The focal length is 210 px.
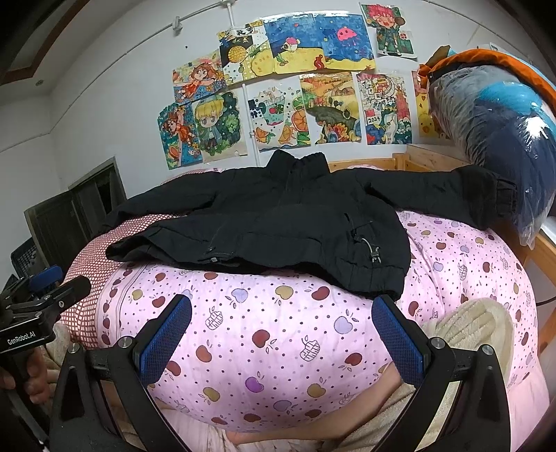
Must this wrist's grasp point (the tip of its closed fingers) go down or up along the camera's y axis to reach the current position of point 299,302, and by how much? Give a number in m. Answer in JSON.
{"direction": "down", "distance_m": 0.033}

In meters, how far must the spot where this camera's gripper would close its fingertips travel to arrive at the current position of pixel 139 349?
0.09

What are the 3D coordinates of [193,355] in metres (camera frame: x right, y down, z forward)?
(-0.091, 0.128, 0.188)

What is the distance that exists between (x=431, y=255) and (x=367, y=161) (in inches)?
30.10

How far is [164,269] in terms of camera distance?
288 millimetres

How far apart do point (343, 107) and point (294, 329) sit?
99.4 cm

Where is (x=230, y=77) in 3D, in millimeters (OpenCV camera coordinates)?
(-237, -770, 825)

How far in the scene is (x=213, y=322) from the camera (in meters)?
0.21

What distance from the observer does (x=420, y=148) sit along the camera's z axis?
73.1 centimetres

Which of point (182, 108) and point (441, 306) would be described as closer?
point (441, 306)

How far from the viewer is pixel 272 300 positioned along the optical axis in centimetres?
21.8

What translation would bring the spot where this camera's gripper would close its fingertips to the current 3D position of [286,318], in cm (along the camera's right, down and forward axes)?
(0.6, 4.7, 7.3)

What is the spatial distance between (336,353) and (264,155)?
0.98 m

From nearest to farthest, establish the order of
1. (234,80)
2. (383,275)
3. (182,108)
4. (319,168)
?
(383,275), (319,168), (234,80), (182,108)

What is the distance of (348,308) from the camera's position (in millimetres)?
198

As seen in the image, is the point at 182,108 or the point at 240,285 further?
the point at 182,108

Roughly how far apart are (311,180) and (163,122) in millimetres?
924

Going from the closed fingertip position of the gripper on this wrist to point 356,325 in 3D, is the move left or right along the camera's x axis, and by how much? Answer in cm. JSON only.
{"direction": "right", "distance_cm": 7.5}

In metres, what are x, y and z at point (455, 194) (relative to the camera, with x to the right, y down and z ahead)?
(0.385, -0.086, 0.345)

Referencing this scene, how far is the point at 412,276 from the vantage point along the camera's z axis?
9.51 inches

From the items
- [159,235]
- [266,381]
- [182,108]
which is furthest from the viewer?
[182,108]

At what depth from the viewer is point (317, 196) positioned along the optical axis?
1.730ft

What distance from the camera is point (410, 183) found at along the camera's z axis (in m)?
0.46

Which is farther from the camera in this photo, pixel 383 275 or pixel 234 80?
pixel 234 80

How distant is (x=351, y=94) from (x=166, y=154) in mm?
1041

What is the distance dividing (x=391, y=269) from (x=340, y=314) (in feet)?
0.25

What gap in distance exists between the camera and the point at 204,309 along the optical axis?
0.717 feet
